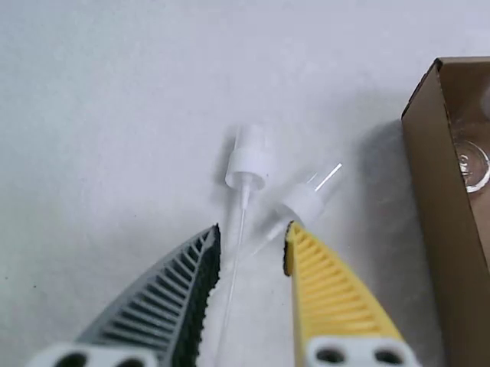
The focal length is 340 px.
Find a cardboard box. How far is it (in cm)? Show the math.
Position in the image: (445, 115)
Endpoints: (445, 58), (445, 350)
Size in pixels = 350 - 58 = 292 px
Actual size ≈ 15.9 cm
Distance = focal length * actual size / size in pixels = 340 * 15.9 / 292 = 18.5 cm
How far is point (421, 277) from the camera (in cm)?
20.7
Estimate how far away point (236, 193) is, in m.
0.229
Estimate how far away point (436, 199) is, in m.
0.196
